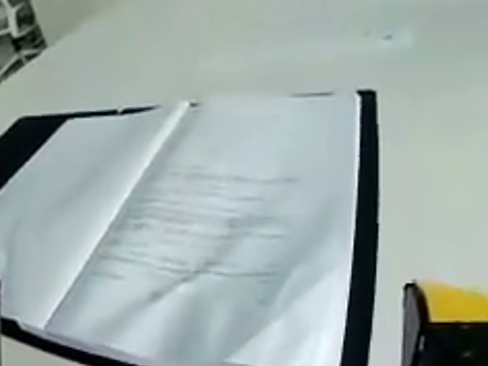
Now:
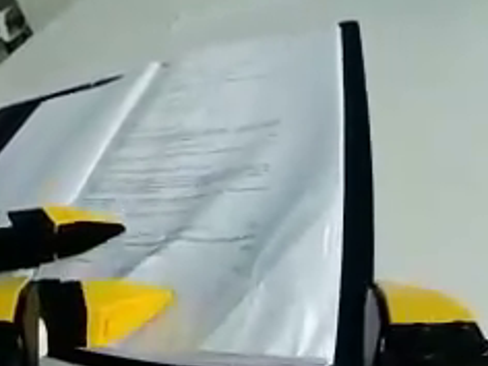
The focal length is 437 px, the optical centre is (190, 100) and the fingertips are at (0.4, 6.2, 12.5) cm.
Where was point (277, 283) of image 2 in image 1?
[294, 315]
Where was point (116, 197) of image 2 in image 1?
[150, 223]
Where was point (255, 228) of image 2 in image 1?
[275, 268]
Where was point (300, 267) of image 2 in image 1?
[314, 304]
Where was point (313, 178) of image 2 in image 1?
[327, 233]
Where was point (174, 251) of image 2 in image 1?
[204, 281]
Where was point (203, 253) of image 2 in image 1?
[229, 285]
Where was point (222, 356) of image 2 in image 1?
out of view
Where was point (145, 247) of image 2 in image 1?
[176, 273]
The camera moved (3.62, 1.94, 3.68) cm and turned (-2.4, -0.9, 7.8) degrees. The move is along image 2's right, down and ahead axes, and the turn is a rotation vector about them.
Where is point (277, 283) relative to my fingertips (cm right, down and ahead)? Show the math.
Match in image 1: (294, 315)
Lens distortion: too large to triangulate
Depth ≈ 17.9 cm
Right of the camera ≈ 3.9 cm
Down from the camera ≈ 8.1 cm
Offset = (right, down, depth) - fingertips = (3.9, 8.1, 17.9) - (0.4, 6.2, 12.5) = (3.5, 1.9, 5.4) cm
Would the fingertips close on that exact spot? no
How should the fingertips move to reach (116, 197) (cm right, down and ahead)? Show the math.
Match in image 1: (150, 223)
Lens distortion: small
With the camera's turn undone = (150, 223) rotated by (2.4, 0.9, -7.8) degrees = (173, 207)
Shift in x = 173 - 116 = 57 px
Pixels from centre = 173 - 190 = -17 px
Depth = (focal length · move right - pixels from centre · move ahead) / shift = (437 · 3.62 - (-17) · 3.68) / 57 = (1581.94 - (-62.56)) / 57 = 1644.5 / 57 = 28.9 cm
Right of the camera ≈ -5.0 cm
Down from the camera ≈ 6.6 cm
Offset = (right, down, depth) - fingertips = (-5.0, 6.6, 28.9) - (0.4, 6.2, 12.5) = (-5.4, 0.4, 16.4) cm
Would the fingertips close on that exact spot? no
